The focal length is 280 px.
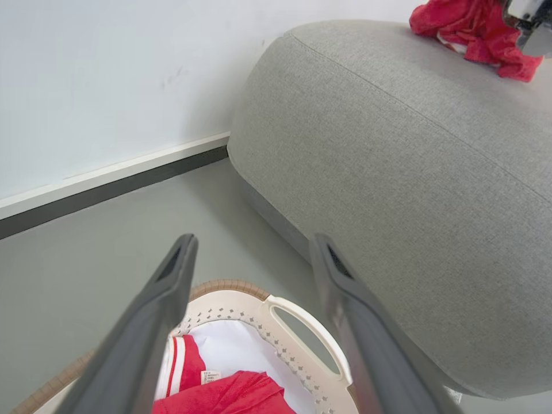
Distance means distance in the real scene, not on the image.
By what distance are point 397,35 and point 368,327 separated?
0.447 meters

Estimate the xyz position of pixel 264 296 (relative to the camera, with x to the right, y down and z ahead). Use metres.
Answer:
(-0.012, 0.097, 0.300)

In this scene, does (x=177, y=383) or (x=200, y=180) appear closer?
(x=177, y=383)

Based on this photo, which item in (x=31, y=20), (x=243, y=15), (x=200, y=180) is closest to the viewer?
(x=31, y=20)

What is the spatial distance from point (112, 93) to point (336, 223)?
369 millimetres

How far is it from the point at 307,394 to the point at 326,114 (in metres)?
0.333

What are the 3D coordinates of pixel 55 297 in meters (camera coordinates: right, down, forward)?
(-0.310, 0.128, 0.356)

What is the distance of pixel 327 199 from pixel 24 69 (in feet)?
1.308

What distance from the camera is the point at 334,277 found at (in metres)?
0.085

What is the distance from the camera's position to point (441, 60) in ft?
1.236

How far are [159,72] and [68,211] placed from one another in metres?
0.282

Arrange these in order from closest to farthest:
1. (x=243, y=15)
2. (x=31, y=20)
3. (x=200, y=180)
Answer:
1. (x=31, y=20)
2. (x=243, y=15)
3. (x=200, y=180)

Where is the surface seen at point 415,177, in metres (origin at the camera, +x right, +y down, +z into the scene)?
(0.149, -0.032, 0.316)

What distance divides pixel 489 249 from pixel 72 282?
0.522 metres

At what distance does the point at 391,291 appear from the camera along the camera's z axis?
1.235 ft

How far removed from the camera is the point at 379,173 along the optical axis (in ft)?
1.099

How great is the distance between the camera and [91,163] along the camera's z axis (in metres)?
0.432

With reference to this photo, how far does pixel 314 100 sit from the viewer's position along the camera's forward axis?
362 mm

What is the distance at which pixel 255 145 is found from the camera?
443 millimetres

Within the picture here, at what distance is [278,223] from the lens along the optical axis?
49.4 centimetres

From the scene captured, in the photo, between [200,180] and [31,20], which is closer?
[31,20]

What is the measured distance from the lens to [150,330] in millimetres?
64
